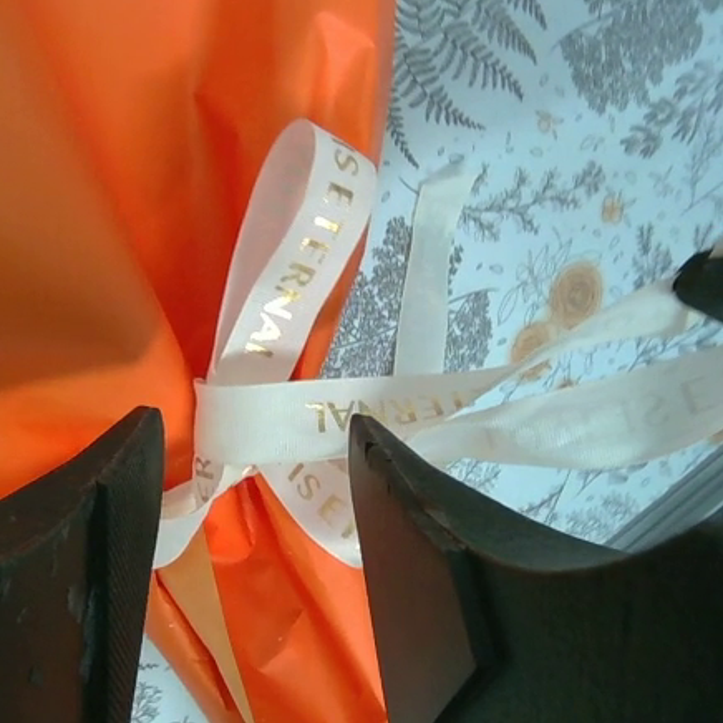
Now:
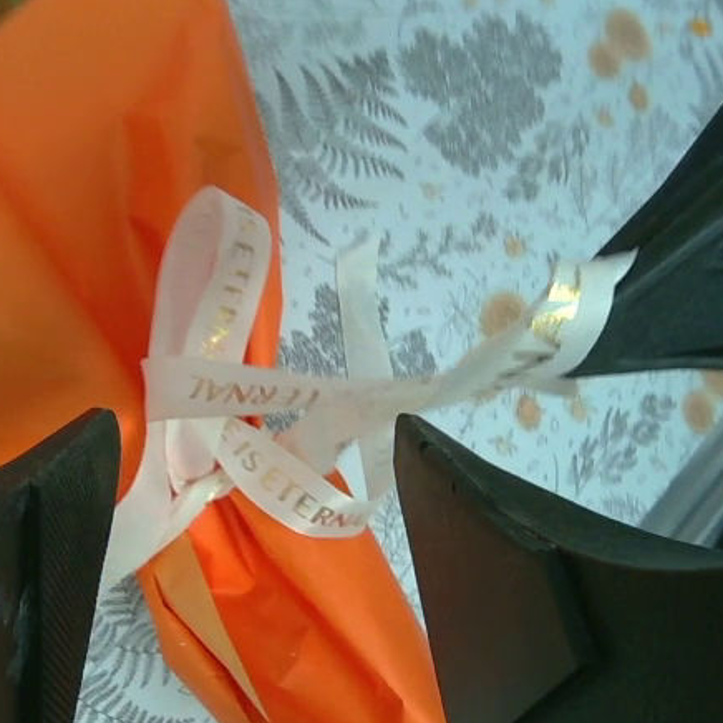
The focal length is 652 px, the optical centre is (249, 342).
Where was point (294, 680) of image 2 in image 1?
[278, 667]
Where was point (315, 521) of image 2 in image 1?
[346, 536]
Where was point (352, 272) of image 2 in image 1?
[433, 208]
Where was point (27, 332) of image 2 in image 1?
[56, 272]
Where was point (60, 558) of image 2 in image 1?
on the gripper
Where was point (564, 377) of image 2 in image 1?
moved
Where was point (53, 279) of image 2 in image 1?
[99, 193]
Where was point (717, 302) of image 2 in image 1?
out of view
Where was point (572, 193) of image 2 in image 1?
[692, 156]
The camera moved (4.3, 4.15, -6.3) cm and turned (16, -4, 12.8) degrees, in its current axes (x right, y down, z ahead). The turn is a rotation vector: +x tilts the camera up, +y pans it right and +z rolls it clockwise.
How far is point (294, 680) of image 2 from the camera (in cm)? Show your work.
Same point in image 1: (278, 667)
Lens distortion: small
Without the rotation = (278, 667) rotated by (-16, 4, -12.8) degrees = (446, 918)
Disparity in y = 918 - 680 = 238 px
Pixels from centre = 918 - 342 = 576 px
Depth = (focal length * move down - pixels from centre * move ahead) / disparity = (652 * 4.15 - 576 * (-6.3)) / 238 = (2705.8 - (-3628.8)) / 238 = 6334.6 / 238 = 26.6 cm
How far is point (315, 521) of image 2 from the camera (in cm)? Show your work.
Same point in image 1: (346, 536)
Lens distortion: small
Without the rotation = (346, 536) rotated by (-16, 4, -12.8) degrees = (478, 724)
Disparity in y = 724 - 521 = 203 px
Pixels from centre = 724 - 342 = 382 px
Depth = (focal length * move down - pixels from centre * move ahead) / disparity = (652 * 4.15 - 382 * (-6.3)) / 203 = (2705.8 - (-2406.6)) / 203 = 5112.4 / 203 = 25.2 cm
